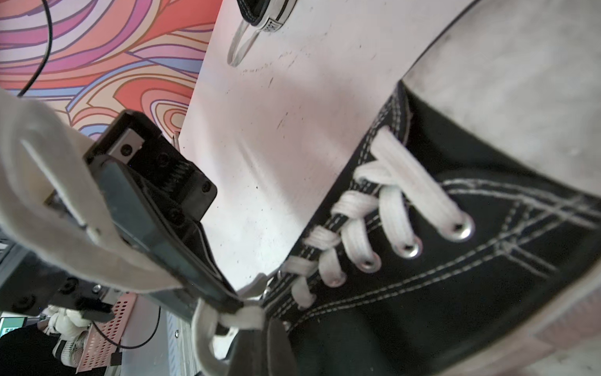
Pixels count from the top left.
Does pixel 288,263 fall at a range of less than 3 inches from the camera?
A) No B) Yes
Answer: A
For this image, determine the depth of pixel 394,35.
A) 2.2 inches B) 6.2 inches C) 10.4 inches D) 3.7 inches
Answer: B
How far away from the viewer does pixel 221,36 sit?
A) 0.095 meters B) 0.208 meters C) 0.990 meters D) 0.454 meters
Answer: D
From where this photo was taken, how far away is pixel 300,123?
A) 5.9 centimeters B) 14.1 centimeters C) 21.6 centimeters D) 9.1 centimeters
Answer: C
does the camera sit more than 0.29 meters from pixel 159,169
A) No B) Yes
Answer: A
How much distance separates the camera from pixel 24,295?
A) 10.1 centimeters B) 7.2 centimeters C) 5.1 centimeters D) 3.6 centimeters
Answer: A
